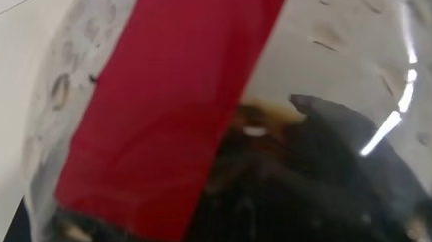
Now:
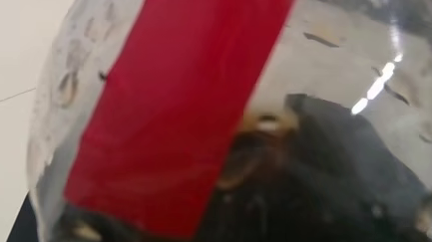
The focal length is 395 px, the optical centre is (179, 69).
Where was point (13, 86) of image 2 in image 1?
out of view
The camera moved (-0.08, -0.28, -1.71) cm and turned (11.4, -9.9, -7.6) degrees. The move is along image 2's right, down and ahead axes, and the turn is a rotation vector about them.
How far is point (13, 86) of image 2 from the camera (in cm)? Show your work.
Match in image 1: out of view, so can't triangulate
Depth by eye: about 33.4 cm
